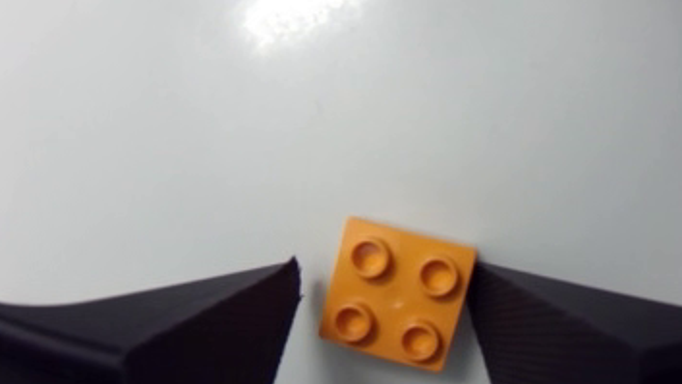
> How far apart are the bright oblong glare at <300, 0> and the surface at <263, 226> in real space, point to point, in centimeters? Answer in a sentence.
The surface at <263, 226> lies at a distance from the bright oblong glare at <300, 0> of about 7.1 cm.
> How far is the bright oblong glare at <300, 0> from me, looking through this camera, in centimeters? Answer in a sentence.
In camera coordinates, the bright oblong glare at <300, 0> has a depth of 12.9 cm.
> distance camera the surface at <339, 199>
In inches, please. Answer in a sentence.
The surface at <339, 199> sits 4.8 in from the camera.
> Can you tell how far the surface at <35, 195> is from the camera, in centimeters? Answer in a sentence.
From the viewpoint of this photo, the surface at <35, 195> is 15.4 cm away.
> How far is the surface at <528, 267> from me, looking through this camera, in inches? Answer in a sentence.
The surface at <528, 267> has a depth from the camera of 4.3 in.
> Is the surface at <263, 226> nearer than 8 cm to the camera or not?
no
